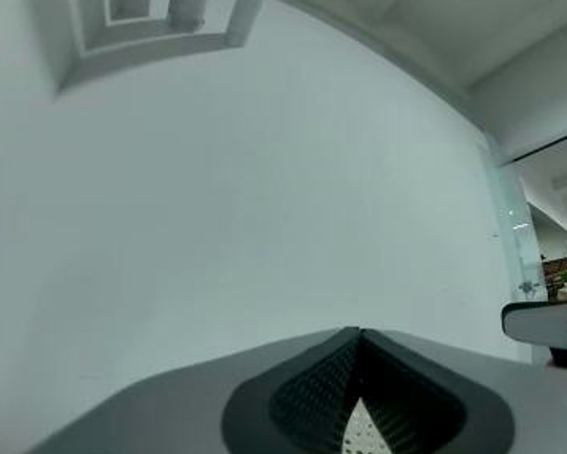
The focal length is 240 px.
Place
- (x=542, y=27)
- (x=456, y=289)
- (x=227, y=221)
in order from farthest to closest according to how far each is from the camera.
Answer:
(x=542, y=27), (x=456, y=289), (x=227, y=221)

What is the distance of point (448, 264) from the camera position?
0.971 meters

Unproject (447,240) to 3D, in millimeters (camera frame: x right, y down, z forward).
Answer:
(808, 78, 1010)

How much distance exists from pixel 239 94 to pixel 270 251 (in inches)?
22.09

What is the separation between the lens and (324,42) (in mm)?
1074

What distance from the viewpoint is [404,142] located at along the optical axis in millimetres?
1084

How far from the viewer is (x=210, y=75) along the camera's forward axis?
0.787 metres

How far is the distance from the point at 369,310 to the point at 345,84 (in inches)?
40.50

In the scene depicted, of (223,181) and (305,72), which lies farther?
(305,72)

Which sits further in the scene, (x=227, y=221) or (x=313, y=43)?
(x=313, y=43)

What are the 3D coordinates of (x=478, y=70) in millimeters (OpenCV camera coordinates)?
(2253, -1971, 1921)

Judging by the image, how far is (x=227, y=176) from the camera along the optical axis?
724 mm

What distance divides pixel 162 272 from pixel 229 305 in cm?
18.6

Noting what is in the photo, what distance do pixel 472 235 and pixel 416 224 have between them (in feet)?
1.757

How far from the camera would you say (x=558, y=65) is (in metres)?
1.099

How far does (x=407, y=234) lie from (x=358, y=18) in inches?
74.55

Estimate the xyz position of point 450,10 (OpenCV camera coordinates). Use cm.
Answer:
(142.0, -212.1, 139.1)

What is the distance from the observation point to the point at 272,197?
75.7cm

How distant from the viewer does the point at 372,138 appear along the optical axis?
0.997 m

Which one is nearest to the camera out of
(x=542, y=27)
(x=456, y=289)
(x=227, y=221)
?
(x=227, y=221)

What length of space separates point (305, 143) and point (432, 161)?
82.0 centimetres

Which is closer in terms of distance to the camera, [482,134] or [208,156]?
[208,156]

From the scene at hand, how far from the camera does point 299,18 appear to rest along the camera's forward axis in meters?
1.055
